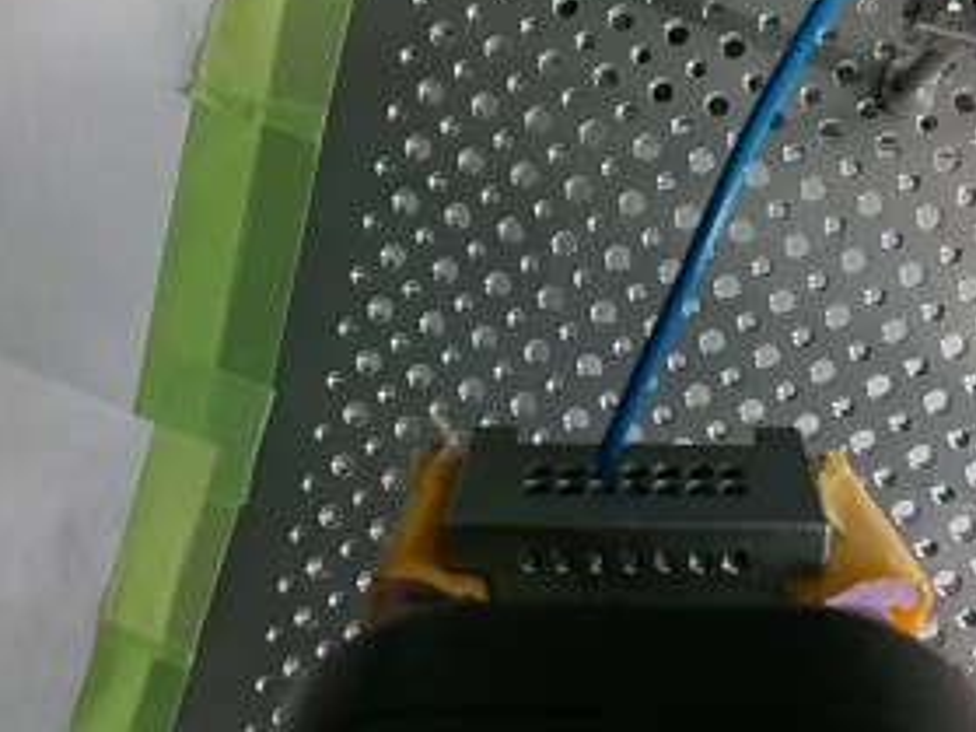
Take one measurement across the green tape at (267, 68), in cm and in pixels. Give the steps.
True span ≈ 4.8 cm
Edge pixels: (159, 297), (282, 322)
Span in the image = √((282 − 159)² + (322 − 297)²) = 126 px
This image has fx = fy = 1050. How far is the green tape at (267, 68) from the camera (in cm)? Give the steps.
Distance = focal length × true span ÷ span in the image = 1050 × 4.8 ÷ 126 = 40.0 cm
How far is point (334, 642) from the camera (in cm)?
39.7
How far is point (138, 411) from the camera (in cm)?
39.8
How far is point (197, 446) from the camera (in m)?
0.397
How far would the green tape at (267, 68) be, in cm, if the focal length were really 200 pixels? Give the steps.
Distance = focal length × true span ÷ span in the image = 200 × 4.8 ÷ 126 = 7.6 cm
